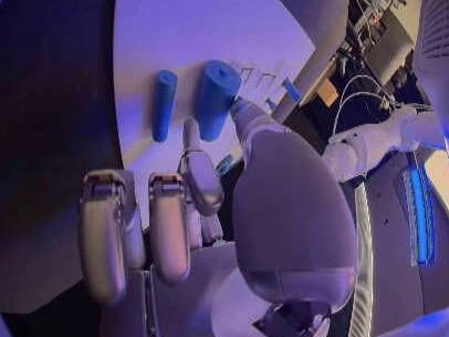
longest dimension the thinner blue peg 4.9 centimetres
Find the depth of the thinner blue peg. 9.5 centimetres
